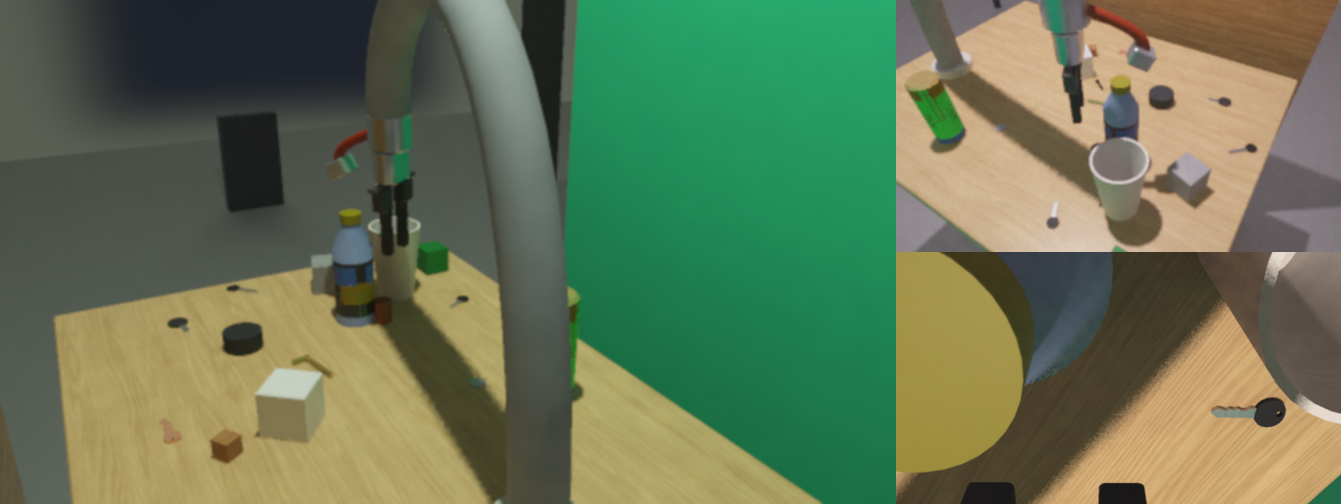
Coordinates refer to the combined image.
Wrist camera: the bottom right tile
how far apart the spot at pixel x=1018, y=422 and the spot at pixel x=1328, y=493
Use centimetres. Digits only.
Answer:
55.5
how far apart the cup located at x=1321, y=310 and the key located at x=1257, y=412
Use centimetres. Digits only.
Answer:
8.9
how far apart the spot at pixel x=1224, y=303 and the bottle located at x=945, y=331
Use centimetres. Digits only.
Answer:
18.9
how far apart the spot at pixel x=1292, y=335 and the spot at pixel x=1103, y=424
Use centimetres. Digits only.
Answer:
12.2
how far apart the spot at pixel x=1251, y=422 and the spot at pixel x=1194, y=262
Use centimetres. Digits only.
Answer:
10.5
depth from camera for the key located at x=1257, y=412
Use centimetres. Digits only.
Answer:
24.2
